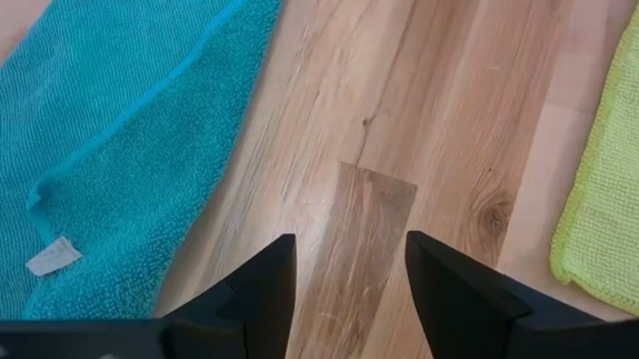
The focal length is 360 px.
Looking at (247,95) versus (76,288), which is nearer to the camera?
(76,288)

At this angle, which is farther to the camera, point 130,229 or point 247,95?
point 247,95

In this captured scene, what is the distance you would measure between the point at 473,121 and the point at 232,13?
0.145 metres

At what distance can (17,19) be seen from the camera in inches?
9.51

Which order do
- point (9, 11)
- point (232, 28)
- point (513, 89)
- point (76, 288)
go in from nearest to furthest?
point (76, 288) < point (513, 89) < point (232, 28) < point (9, 11)

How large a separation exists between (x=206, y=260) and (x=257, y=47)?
0.119 m

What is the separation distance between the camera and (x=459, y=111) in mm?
181

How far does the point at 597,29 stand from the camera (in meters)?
0.181

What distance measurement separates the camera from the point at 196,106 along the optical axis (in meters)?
0.196

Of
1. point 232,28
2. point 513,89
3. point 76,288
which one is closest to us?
point 76,288

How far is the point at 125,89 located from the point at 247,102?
0.075 m

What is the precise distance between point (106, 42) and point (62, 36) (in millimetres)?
28

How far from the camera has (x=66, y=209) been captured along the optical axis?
0.631ft

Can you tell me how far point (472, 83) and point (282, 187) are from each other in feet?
0.361

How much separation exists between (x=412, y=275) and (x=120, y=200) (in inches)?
6.32

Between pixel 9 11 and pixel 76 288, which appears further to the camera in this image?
pixel 9 11

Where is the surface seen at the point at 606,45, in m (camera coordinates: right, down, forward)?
(0.141, -0.066, 0.178)

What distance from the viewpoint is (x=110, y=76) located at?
0.692ft

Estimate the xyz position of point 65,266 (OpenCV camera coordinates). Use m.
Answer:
(-0.121, 0.041, 0.167)

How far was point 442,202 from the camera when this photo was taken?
172 mm

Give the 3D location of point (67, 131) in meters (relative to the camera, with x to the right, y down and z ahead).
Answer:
(-0.145, -0.027, 0.204)

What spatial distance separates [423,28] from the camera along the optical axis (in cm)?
19.5

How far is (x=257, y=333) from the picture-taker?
64 millimetres
